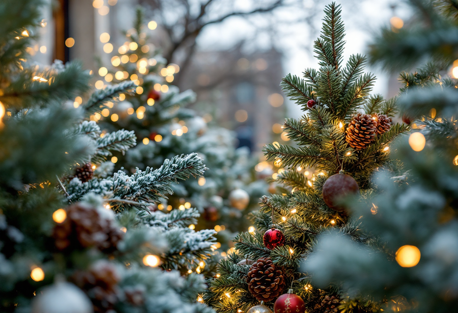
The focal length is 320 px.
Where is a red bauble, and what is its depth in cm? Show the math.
Location: (338, 190)
Edge pixels: (325, 202), (352, 177)
Apparent size = √((352 − 325)² + (202 − 177)²) = 37 px
True size ≈ 5.5 cm
Distance = focal length × true size ÷ apparent size = 320 × 5.5 ÷ 37 = 47.6 cm
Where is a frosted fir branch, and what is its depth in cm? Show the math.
Location: (139, 182)
Edge pixels: (69, 198), (205, 168)
Apparent size = √((205 − 69)² + (198 − 168)²) = 139 px
True size ≈ 22.2 cm
Distance = focal length × true size ÷ apparent size = 320 × 22.2 ÷ 139 = 51.1 cm
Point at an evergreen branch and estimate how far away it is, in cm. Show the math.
Location: (293, 155)
Edge pixels: (262, 150), (325, 159)
Apparent size = √((325 − 262)² + (159 − 150)²) = 64 px
True size ≈ 11.0 cm
Distance = focal length × true size ÷ apparent size = 320 × 11.0 ÷ 64 = 55.0 cm
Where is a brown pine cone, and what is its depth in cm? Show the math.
Location: (87, 230)
Edge pixels: (54, 228), (123, 232)
Apparent size = √((123 − 54)² + (232 − 228)²) = 69 px
True size ≈ 7.8 cm
Distance = focal length × true size ÷ apparent size = 320 × 7.8 ÷ 69 = 36.2 cm
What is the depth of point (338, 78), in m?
0.518
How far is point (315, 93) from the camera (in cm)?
54.7
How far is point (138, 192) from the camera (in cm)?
50.0
